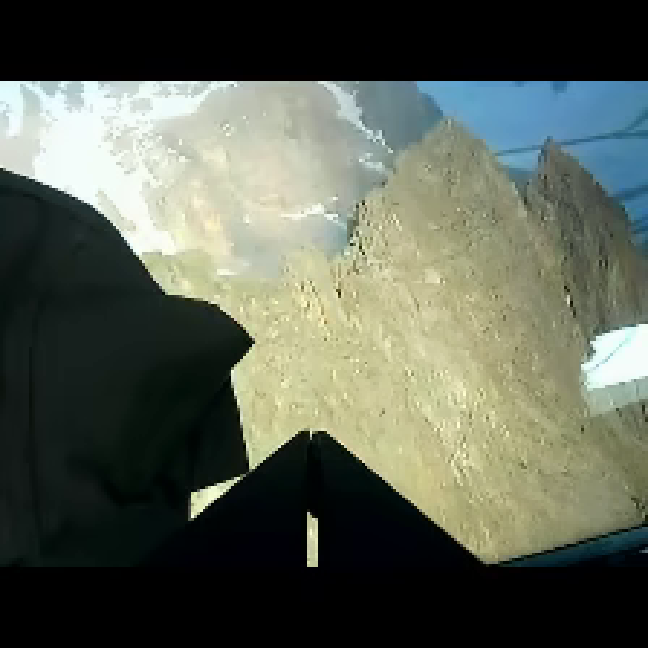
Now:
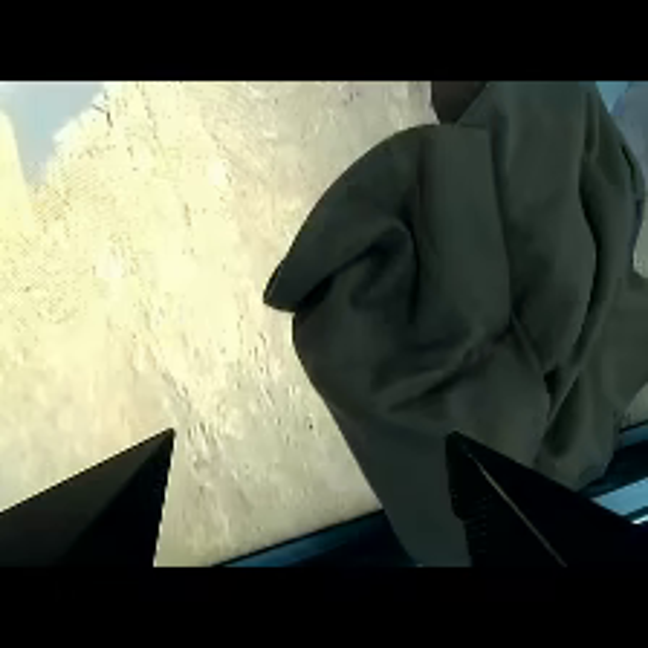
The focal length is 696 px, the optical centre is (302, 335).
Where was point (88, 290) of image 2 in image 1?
[284, 359]
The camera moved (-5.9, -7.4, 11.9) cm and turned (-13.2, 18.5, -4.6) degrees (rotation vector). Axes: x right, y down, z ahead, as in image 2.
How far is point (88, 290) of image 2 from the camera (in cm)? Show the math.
Same point in image 1: (284, 359)
Lens distortion: small
With the camera's turn undone = (284, 359) rotated by (13.2, -18.5, 4.6) degrees = (50, 180)
Parallax in y = 180 - 290 = -110 px
Pixels from centre = 180 - 335 = -155 px
Depth = (focal length · move down - pixels from centre · move ahead) / parallax = (696 · (-7.4) - (-155) · 11.9) / (-110) = (-5150.4 - (-1844.5)) / (-110) = -3305.9 / (-110) = 30.1 cm
